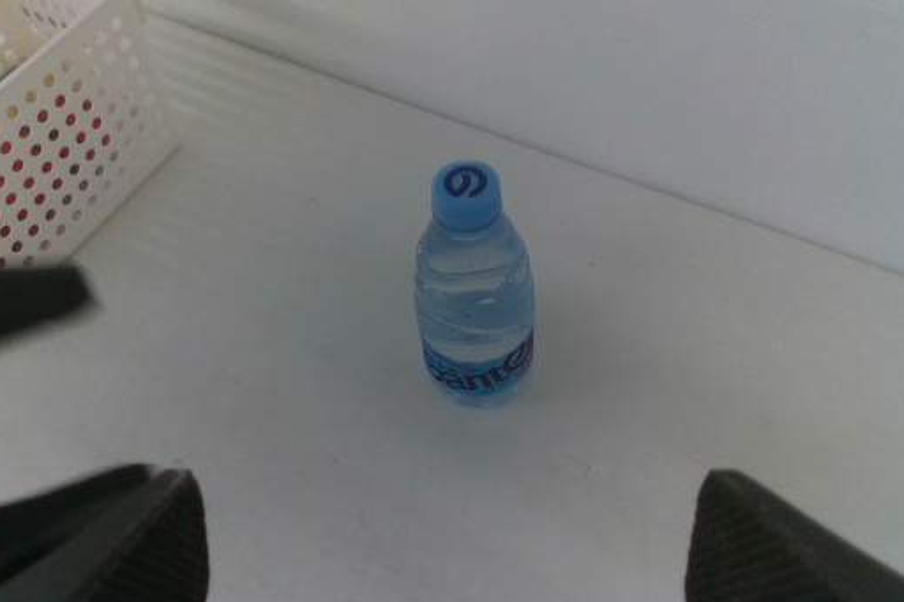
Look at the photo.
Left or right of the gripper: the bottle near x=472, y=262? right
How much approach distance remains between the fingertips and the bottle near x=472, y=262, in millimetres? approx. 253 millimetres
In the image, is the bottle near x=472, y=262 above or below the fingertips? above
